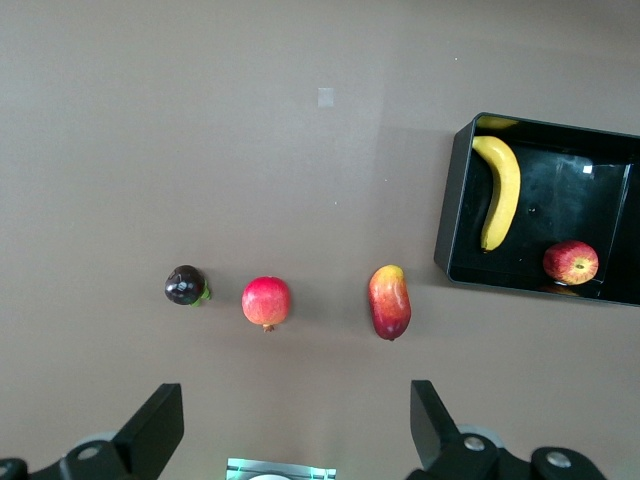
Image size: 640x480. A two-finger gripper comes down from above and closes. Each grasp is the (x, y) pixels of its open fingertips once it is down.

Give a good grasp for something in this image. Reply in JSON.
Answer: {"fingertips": [[172, 263], [204, 303]]}

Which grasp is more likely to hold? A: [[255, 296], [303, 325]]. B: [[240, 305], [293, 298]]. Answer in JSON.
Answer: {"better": "B", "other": "finger_hits_object"}

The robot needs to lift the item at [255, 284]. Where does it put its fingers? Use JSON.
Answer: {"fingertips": [[241, 289], [293, 311]]}

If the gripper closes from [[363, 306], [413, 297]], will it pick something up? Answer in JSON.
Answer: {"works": true}

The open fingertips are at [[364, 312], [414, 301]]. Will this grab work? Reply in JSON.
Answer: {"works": true}

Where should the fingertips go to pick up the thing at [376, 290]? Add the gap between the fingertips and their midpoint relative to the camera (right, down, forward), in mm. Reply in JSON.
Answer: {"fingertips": [[363, 306], [413, 297]], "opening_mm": 82, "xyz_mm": [107, 95, 635]}

